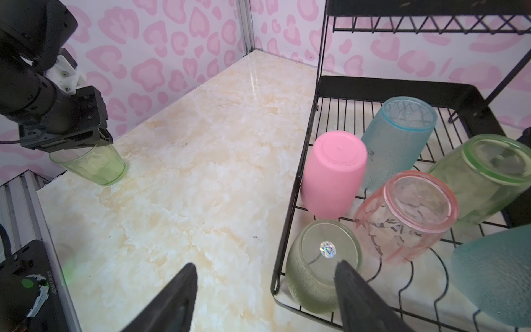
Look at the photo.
The rack @ (349, 99) relative to the end effector axis, up/down, as seen from the wrist camera? Roughly is fine. Answer: The rack @ (349, 99) is 1 inch up.
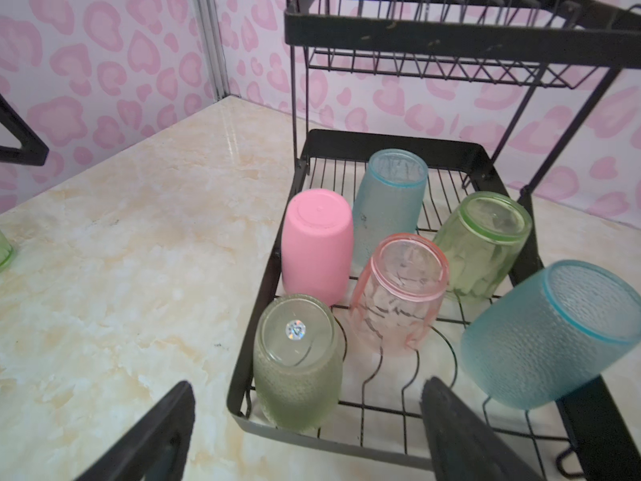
The rack @ (530, 44) relative to the end effector axis, up/down, as seen from the wrist camera? Roughly is fine. Answer: The rack @ (530, 44) is 5 inches up.
